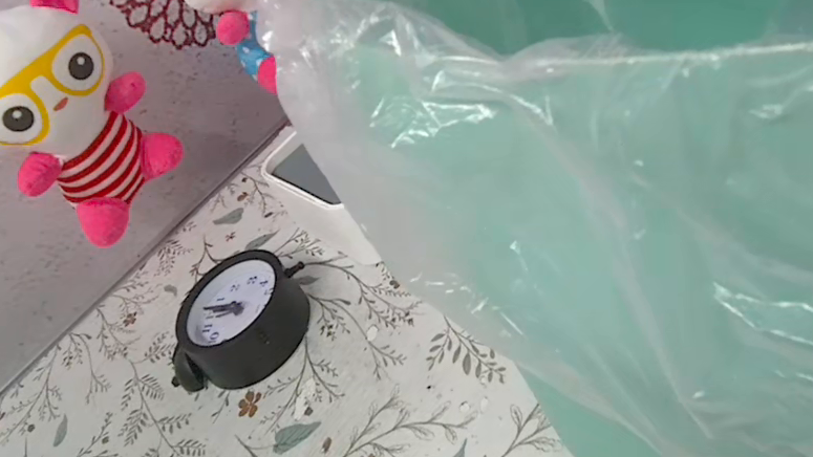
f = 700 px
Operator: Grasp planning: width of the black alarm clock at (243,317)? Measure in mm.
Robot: 110 mm
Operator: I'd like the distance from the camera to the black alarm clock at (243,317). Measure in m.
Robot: 0.496 m
